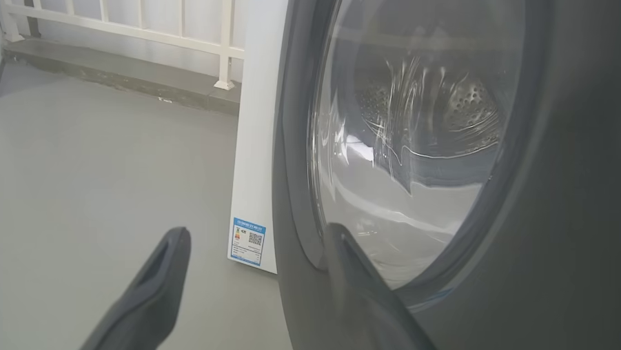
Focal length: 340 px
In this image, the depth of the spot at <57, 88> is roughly 125 centimetres.
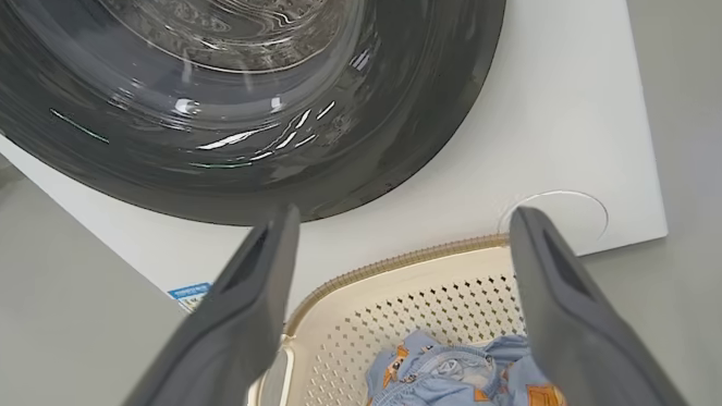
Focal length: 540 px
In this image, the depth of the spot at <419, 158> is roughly 42 centimetres.
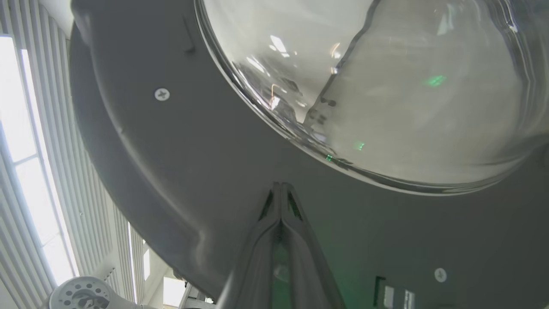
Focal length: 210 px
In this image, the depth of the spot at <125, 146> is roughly 9 centimetres.
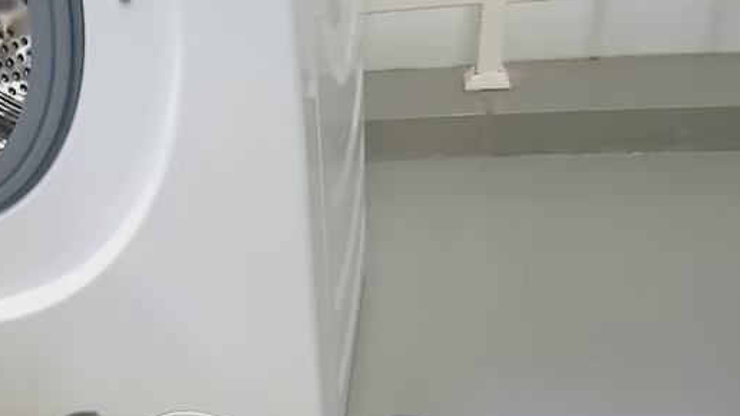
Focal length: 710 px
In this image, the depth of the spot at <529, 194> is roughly 108 centimetres.
